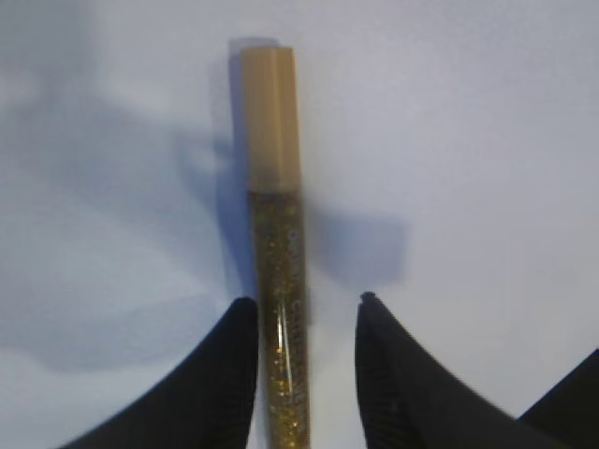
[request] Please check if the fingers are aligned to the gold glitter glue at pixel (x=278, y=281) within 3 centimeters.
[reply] yes
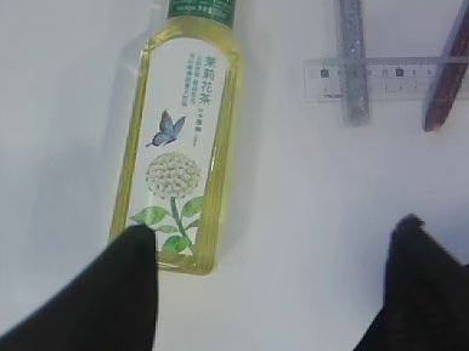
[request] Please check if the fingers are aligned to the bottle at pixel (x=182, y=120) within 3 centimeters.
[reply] no
